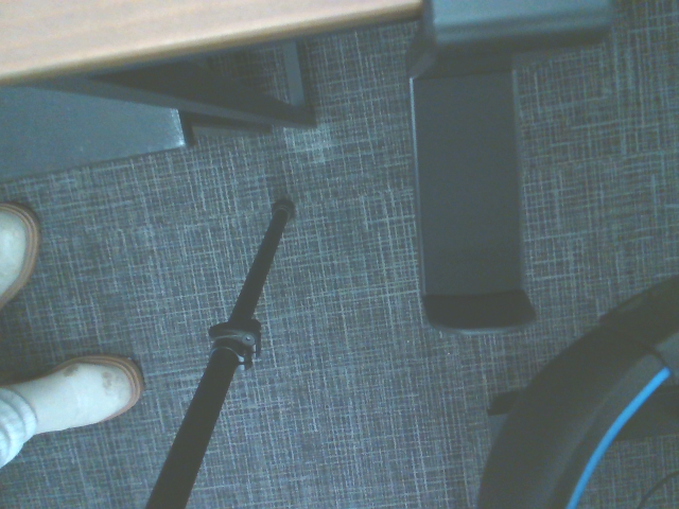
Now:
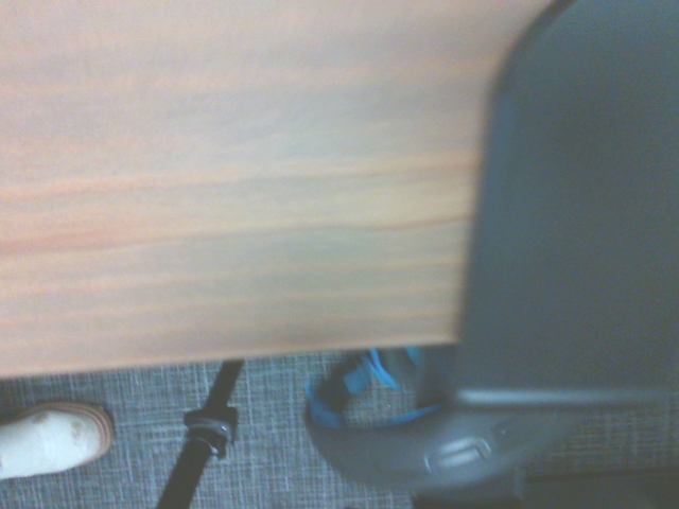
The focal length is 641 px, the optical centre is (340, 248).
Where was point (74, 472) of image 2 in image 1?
[107, 425]
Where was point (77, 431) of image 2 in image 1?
[108, 381]
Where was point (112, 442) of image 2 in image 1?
[143, 393]
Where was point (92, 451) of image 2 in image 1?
[124, 401]
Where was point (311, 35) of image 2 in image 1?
out of view
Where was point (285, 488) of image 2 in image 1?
[314, 429]
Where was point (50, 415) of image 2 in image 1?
[80, 367]
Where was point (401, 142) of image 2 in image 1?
out of view
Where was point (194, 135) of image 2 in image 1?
out of view
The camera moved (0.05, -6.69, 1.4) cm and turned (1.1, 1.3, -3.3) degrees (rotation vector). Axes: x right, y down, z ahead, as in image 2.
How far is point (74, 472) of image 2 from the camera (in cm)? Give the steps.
Match in image 1: (107, 425)
Lens distortion: small
Without the rotation = (107, 425) rotated by (-1.1, -1.3, 3.3) degrees = (79, 426)
Shift in y = 426 − 472 = -46 px
Pixels from centre = 426 − 248 = 178 px
Depth = (focal length × move down − pixels from centre × move ahead) ÷ shift = (641 × (-6.69) − 178 × 1.4) ÷ (-46) = (-4288.29 − 249.2) ÷ (-46) = -4537.49 ÷ (-46) = 98.6 cm
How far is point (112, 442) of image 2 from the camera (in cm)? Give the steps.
Match in image 1: (143, 393)
Lens distortion: small
Without the rotation = (143, 393) rotated by (-1.1, -1.3, 3.3) degrees = (118, 395)
Shift in y = 395 − 442 = -47 px
Pixels from centre = 395 − 248 = 147 px
Depth = (focal length × move down − pixels from centre × move ahead) ÷ shift = (641 × (-6.69) − 147 × 1.4) ÷ (-47) = (-4288.29 − 205.8) ÷ (-47) = -4494.09 ÷ (-47) = 95.6 cm
